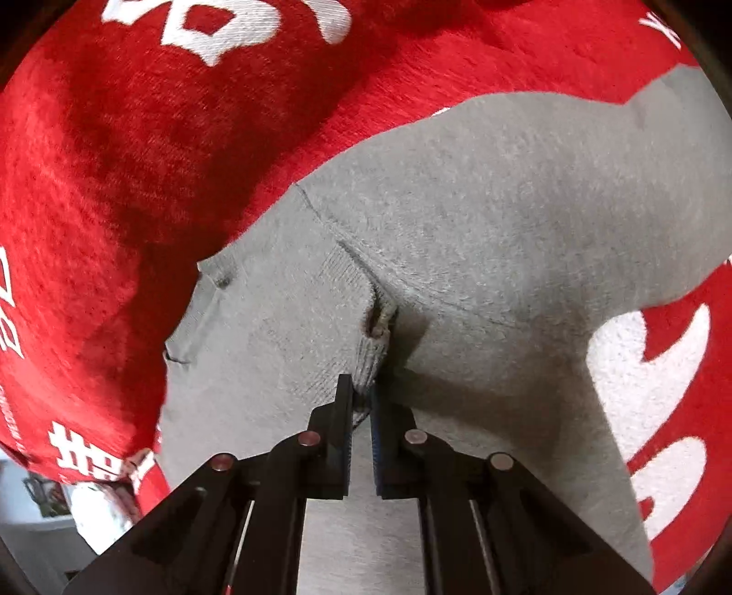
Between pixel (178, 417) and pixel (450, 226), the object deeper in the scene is pixel (178, 417).
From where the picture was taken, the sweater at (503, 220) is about 119 mm away.
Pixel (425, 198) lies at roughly 143 mm from the camera.
